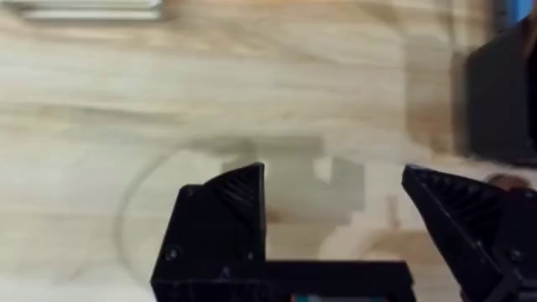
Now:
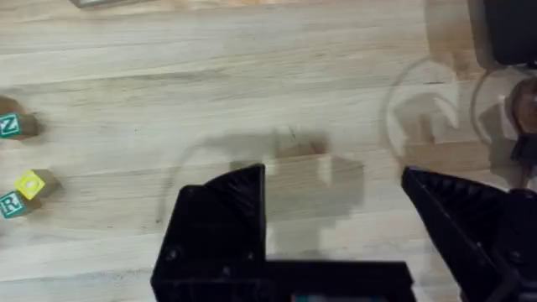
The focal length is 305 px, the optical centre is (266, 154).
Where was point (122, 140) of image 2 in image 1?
[47, 178]
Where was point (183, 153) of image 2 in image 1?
[116, 202]
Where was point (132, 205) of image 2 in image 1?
[45, 256]
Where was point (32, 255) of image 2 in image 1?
out of view
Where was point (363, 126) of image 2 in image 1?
[322, 198]
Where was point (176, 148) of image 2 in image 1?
[109, 195]
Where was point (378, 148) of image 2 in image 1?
[335, 225]
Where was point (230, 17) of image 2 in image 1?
[194, 58]
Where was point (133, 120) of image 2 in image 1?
[65, 157]
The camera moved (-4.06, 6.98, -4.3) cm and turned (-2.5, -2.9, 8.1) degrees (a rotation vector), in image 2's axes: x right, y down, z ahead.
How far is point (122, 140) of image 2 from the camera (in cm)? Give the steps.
Same point in image 1: (47, 178)
Lens distortion: small
Without the rotation = (47, 178) rotated by (2.5, 2.9, -8.1) degrees = (75, 192)
Disparity in y = 192 - 140 = 52 px
Pixels from centre = 192 - 154 = 38 px
Depth = (focal length * move down - pixels from centre * move ahead) / disparity = (305 * 6.98 - 38 * (-4.3)) / 52 = (2128.9 - (-163.4)) / 52 = 2292.3 / 52 = 44.1 cm
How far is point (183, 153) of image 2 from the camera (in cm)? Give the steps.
Same point in image 1: (116, 202)
Lens distortion: small
Without the rotation = (116, 202) rotated by (2.5, 2.9, -8.1) degrees = (143, 206)
Disparity in y = 206 - 153 = 53 px
Pixels from centre = 206 - 154 = 52 px
Depth = (focal length * move down - pixels from centre * move ahead) / disparity = (305 * 6.98 - 52 * (-4.3)) / 53 = (2128.9 - (-223.6)) / 53 = 2352.5 / 53 = 44.4 cm
